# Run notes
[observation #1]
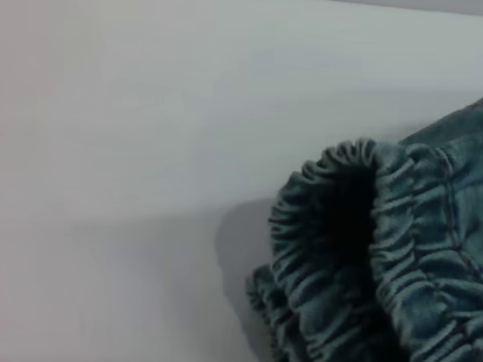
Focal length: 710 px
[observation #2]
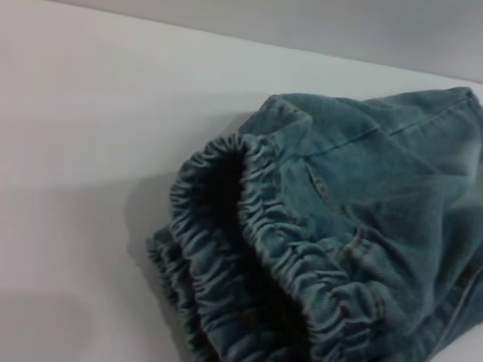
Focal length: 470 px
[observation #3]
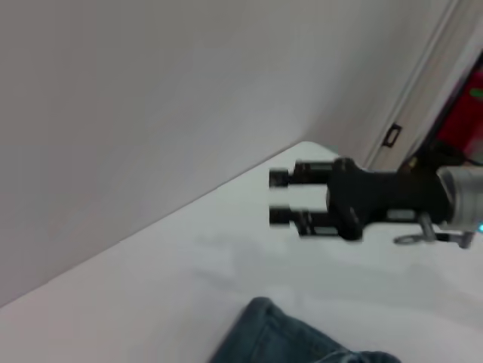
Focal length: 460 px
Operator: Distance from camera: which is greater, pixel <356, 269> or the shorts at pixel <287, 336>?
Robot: pixel <356, 269>
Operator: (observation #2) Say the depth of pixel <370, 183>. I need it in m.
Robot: about 0.344 metres
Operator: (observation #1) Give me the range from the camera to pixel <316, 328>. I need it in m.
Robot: about 0.227 metres
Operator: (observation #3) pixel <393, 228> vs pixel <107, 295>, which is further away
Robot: pixel <393, 228>
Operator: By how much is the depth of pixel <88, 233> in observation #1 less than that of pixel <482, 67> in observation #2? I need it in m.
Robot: 0.392 metres
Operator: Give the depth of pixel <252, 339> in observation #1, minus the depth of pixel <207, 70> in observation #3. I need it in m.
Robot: -0.216 metres
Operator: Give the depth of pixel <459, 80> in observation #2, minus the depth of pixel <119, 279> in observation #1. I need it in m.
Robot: 0.392 metres
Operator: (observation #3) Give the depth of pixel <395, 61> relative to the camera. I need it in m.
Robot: about 1.062 metres
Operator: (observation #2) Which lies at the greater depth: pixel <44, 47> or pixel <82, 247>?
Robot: pixel <44, 47>
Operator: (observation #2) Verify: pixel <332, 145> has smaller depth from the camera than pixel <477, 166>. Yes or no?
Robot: yes
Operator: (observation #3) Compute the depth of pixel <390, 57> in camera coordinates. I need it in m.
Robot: about 1.009 metres
